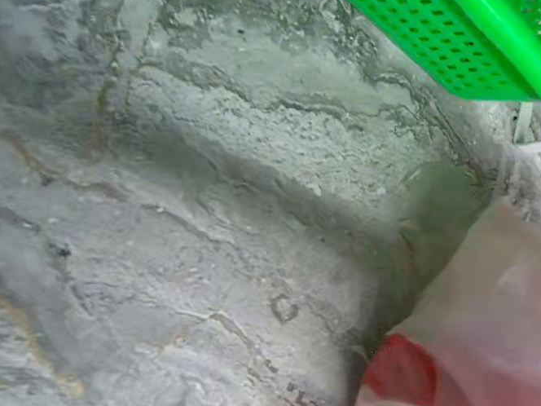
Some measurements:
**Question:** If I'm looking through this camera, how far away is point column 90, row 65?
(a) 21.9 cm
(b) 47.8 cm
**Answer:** (a)

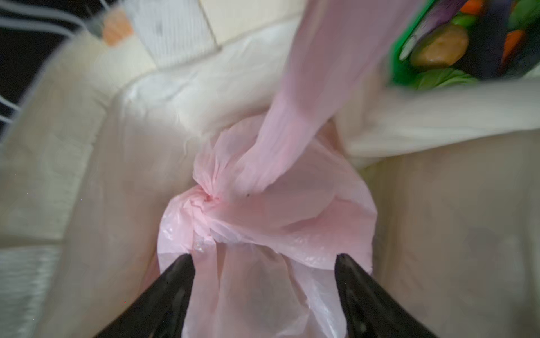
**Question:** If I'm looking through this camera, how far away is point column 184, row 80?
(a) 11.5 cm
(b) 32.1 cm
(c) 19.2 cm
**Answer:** (a)

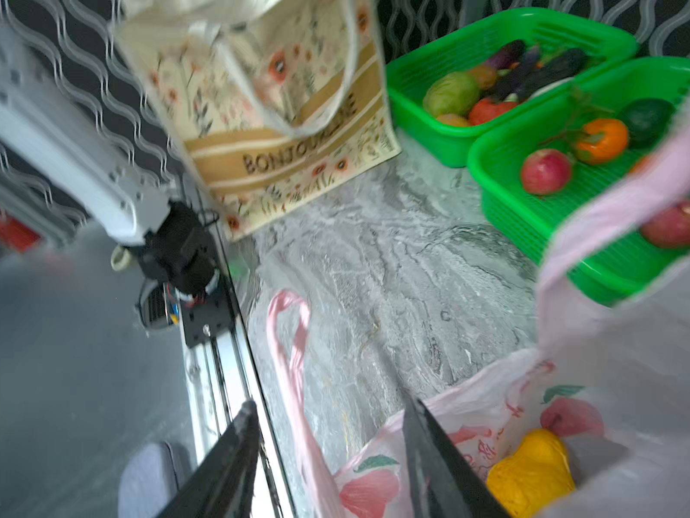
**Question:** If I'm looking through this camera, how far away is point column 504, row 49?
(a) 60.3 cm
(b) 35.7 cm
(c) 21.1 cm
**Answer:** (a)

